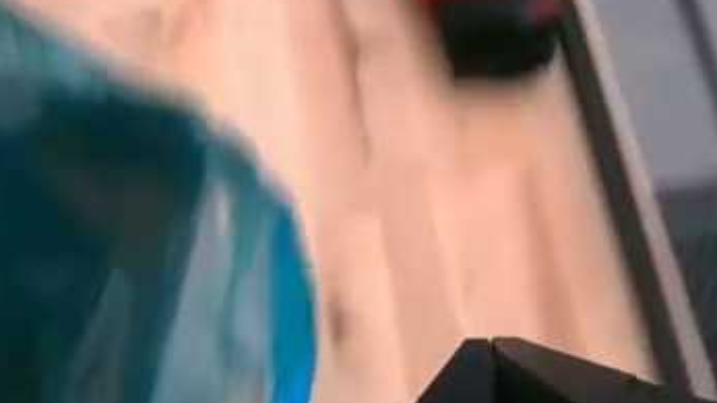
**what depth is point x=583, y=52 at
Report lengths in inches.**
Roughly 21.8 in

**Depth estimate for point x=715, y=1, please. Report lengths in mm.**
Roughly 1858 mm

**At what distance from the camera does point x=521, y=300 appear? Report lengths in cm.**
Roughly 47.2 cm

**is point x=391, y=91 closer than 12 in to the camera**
No

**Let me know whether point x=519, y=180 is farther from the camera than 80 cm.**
No

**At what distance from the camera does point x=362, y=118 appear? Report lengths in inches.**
Roughly 20.1 in

